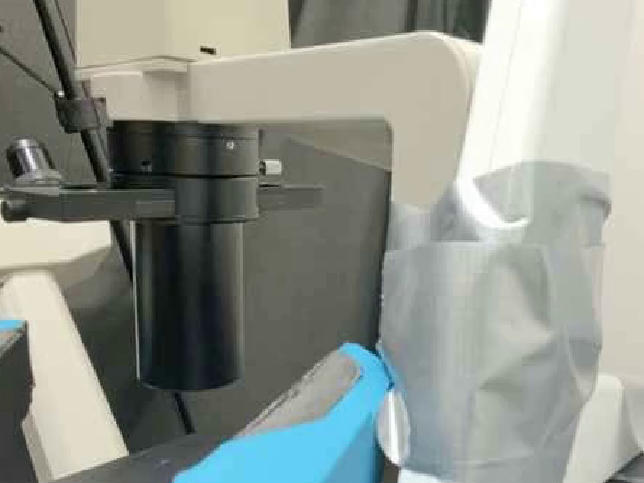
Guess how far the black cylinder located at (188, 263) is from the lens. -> Somewhere near 248 mm.
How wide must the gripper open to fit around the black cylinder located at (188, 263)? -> 42 mm
